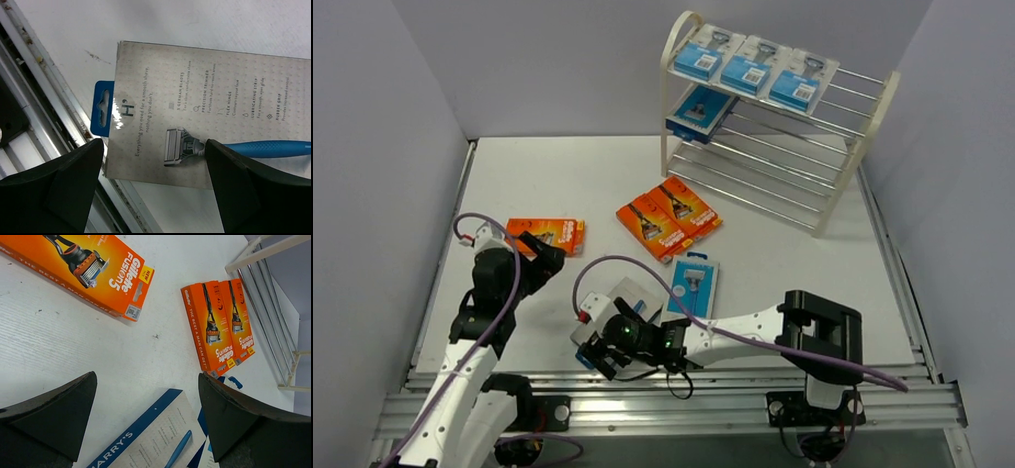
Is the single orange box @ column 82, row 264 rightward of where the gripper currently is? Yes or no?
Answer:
No.
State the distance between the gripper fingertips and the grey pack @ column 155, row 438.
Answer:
Looks like 172 mm.
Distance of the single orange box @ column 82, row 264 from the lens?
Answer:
I'd say 237 mm.
